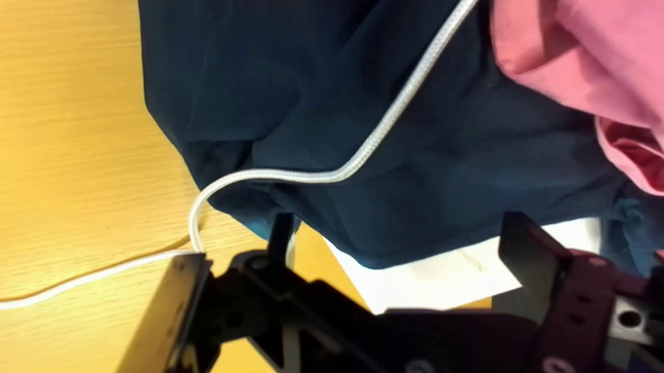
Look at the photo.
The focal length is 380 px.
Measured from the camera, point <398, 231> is 0.21 m away.
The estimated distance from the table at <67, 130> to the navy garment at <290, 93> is 0.20 m.
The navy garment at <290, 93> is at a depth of 0.21 m.
